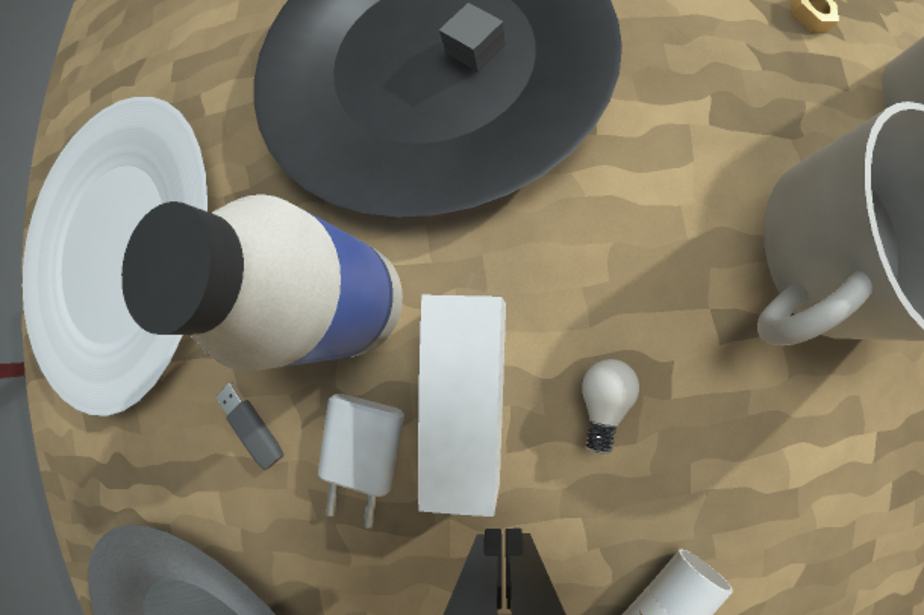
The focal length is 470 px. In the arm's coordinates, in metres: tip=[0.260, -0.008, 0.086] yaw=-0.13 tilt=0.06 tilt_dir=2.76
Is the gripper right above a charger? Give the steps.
Charger: at (359, 449)
Where the gripper would land: (510, 479)
Offset right in the picture ≈ -0.063 m
Offset up in the picture ≈ 0.016 m
Picture right, in the arm's axes = (cos(yaw), sin(yaw)) = (cos(-0.13), sin(-0.13)) = (0.992, -0.130)
Picture up, in the arm's axes = (-sin(yaw), cos(yaw)) = (0.130, 0.992)
Move = offset right × picture right + offset up × picture up = -0.063 × (0.992, -0.130) + 0.016 × (0.130, 0.992) = (-0.060, 0.024) m
New position = tip + move = (0.260, -0.008) + (-0.060, 0.024) = (0.200, 0.016) m
Distance to move = √((-0.060)² + 0.024²) = 0.065 m
Lined up (within 0.02 m)? 0.065 ≥ 0.02, so no
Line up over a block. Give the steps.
Block: at (461, 403)
Where the gripper would land: (510, 479)
Offset right in the picture ≈ -0.015 m
Offset up in the picture ≈ 0.040 m
Picture right, in the arm's axes = (cos(yaw), sin(yaw)) = (cos(-0.13), sin(-0.13)) = (0.992, -0.130)
Picture up, in the arm's axes = (-sin(yaw), cos(yaw)) = (0.130, 0.992)
Move = offset right × picture right + offset up × picture up = -0.015 × (0.992, -0.130) + 0.040 × (0.130, 0.992) = (-0.010, 0.042) m
New position = tip + move = (0.260, -0.008) + (-0.010, 0.042) = (0.250, 0.034) m
Distance to move = √((-0.010)² + 0.042²) = 0.043 m
Lined up to begin with (within 0.02 m)? 0.043 ≥ 0.02, so no
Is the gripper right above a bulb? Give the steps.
Bulb: at (608, 400)
Where the gripper would land: (510, 479)
Offset right in the picture ≈ 0.038 m
Offset up in the picture ≈ 0.038 m
Picture right, in the arm's axes = (cos(yaw), sin(yaw)) = (cos(-0.13), sin(-0.13)) = (0.992, -0.130)
Picture up, in the arm's axes = (-sin(yaw), cos(yaw)) = (0.130, 0.992)
Move = offset right × picture right + offset up × picture up = 0.038 × (0.992, -0.130) + 0.038 × (0.130, 0.992) = (0.043, 0.033) m
New position = tip + move = (0.260, -0.008) + (0.043, 0.033) = (0.303, 0.025) m
Distance to move = √(0.043² + 0.033²) = 0.054 m
Lined up (within 0.02 m)? 0.054 ≥ 0.02, so no
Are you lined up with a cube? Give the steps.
Cube: at (473, 37)
Where the gripper would land: (510, 479)
Offset right in the picture ≈ -0.013 m
Offset up in the picture ≈ 0.193 m
Picture right, in the arm's axes = (cos(yaw), sin(yaw)) = (cos(-0.13), sin(-0.13)) = (0.992, -0.130)
Picture up, in the arm's axes = (-sin(yaw), cos(yaw)) = (0.130, 0.992)
Move = offset right × picture right + offset up × picture up = -0.013 × (0.992, -0.130) + 0.193 × (0.130, 0.992) = (0.012, 0.193) m
New position = tip + move = (0.260, -0.008) + (0.012, 0.193) = (0.272, 0.185) m
Distance to move = √(0.012² + 0.193²) = 0.193 m
Lined up (within 0.02 m)? 0.193 ≥ 0.02, so no
